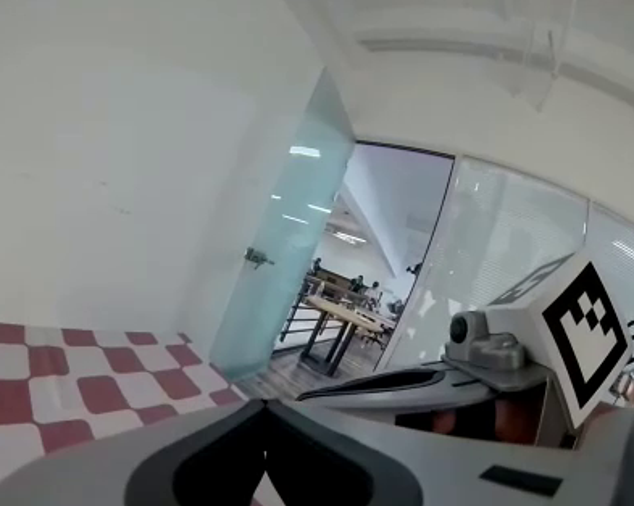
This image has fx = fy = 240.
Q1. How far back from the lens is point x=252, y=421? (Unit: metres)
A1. 0.08

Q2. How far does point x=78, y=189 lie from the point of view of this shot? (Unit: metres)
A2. 0.61

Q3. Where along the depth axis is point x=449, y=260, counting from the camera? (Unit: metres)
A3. 1.77

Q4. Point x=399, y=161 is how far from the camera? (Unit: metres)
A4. 2.32

